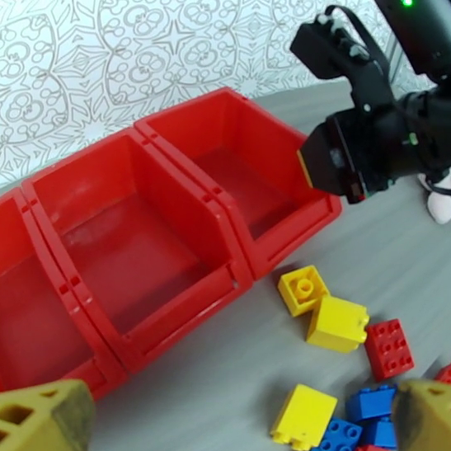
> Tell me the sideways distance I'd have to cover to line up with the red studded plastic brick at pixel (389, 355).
126 mm right
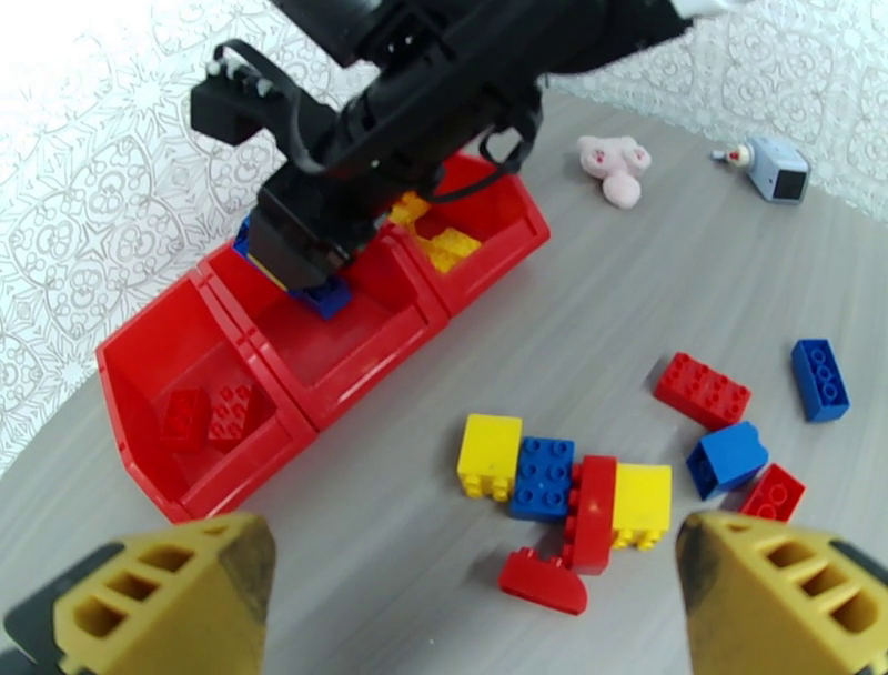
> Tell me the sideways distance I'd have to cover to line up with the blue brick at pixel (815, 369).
260 mm right
